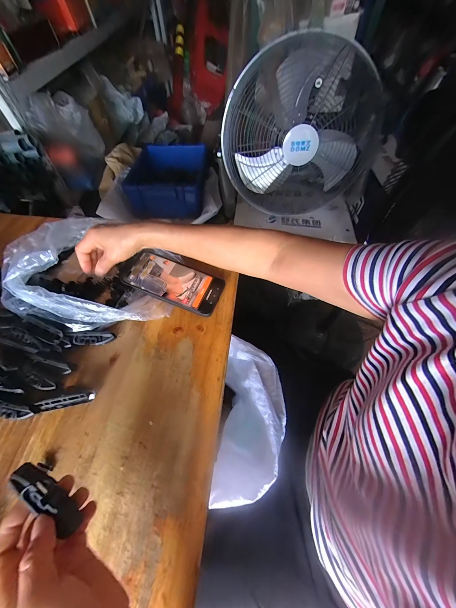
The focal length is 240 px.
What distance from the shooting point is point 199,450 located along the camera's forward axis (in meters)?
0.29

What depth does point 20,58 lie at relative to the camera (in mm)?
862

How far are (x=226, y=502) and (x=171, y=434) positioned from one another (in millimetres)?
172

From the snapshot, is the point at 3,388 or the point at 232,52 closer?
the point at 3,388

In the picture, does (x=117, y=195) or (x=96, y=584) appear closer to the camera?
(x=96, y=584)

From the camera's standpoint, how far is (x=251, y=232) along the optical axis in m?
0.34

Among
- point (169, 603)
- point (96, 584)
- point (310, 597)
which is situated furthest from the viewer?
point (310, 597)

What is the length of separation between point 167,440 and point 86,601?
13.4cm

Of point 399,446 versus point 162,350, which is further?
point 162,350

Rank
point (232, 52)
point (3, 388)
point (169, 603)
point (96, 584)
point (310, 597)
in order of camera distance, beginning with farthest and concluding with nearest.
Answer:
point (232, 52) → point (310, 597) → point (3, 388) → point (169, 603) → point (96, 584)

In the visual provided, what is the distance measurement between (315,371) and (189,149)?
39.93 inches

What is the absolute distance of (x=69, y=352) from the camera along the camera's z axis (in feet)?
1.16

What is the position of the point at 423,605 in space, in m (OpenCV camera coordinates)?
(0.133, 0.206, 0.164)

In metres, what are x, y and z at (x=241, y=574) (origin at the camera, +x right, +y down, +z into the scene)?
(0.021, 0.417, 0.370)

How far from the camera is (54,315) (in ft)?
1.15

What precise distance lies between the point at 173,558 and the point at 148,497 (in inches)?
2.30

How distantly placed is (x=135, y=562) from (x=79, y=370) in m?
0.23

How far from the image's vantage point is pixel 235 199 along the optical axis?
0.94 metres

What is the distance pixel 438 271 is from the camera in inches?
7.57

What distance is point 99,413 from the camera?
31.7cm

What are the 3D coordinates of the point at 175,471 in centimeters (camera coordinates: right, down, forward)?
(-6.1, 19.5, 28.0)

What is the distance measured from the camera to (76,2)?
1.16 meters

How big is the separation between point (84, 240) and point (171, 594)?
0.44 meters
